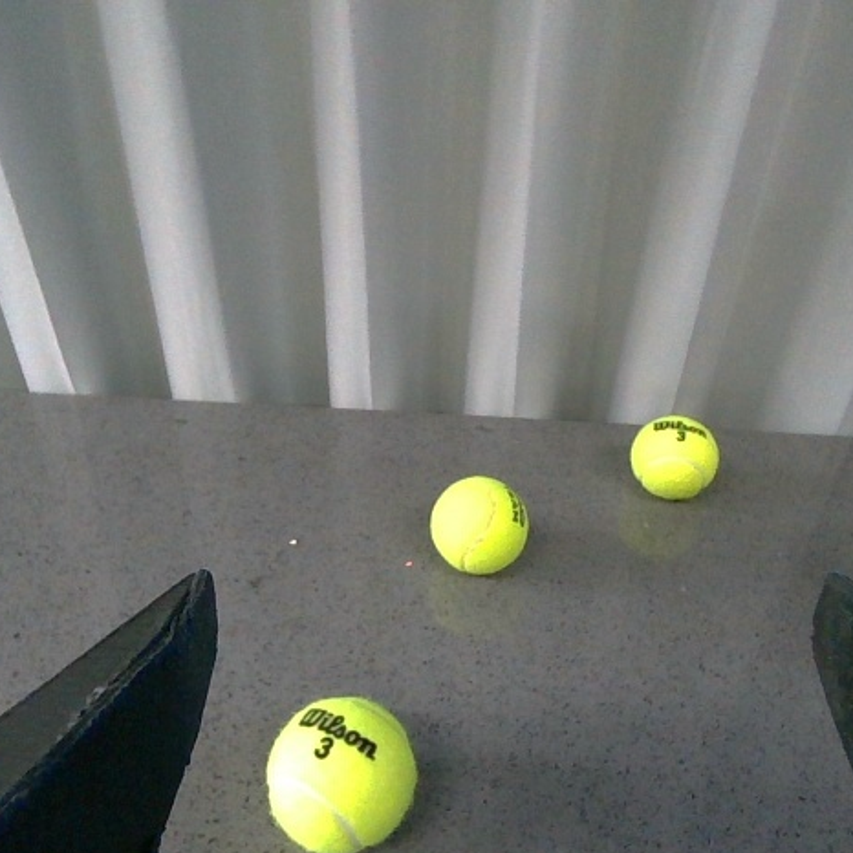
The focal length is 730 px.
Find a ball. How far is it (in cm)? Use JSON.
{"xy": [343, 773], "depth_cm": 30.8}
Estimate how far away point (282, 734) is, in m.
0.328
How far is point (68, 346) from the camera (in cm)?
66.8
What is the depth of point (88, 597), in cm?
46.7
